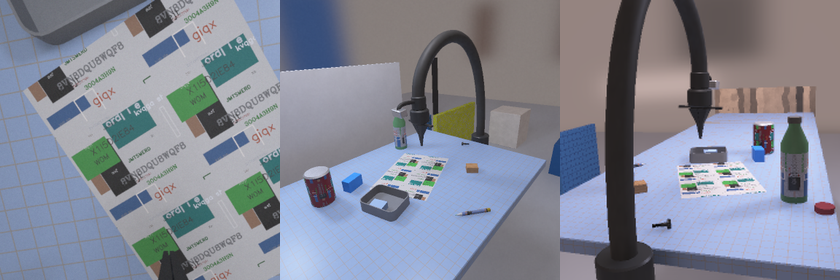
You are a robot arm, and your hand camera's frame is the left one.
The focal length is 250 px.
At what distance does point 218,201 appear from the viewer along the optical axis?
0.250 metres

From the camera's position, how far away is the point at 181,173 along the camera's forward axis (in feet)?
0.815

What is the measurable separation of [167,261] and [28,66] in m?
0.213

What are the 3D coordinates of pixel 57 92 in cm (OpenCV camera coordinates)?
(-7.9, -4.6, 24.5)

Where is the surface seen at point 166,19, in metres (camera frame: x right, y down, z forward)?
(0.024, -0.110, 0.228)

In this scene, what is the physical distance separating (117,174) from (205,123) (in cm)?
10.0

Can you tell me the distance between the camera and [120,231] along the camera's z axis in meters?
0.262

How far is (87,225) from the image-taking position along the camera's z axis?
0.866 feet

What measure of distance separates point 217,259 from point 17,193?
218 mm

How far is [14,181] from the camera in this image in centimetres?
26.2

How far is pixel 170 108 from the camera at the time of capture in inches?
9.44

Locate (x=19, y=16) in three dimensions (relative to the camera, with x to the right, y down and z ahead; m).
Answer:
(-0.097, -0.100, 0.207)

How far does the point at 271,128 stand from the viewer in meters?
0.236

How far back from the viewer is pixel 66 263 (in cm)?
27.2

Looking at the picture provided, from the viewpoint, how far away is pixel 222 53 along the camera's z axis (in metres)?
0.229
